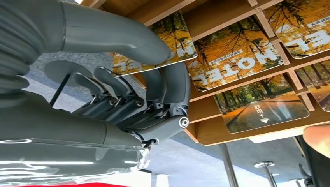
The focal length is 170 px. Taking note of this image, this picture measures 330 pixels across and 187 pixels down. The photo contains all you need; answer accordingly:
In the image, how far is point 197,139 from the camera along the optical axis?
0.159 m

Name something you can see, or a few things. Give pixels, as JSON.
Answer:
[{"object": "card", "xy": [171, 34]}]
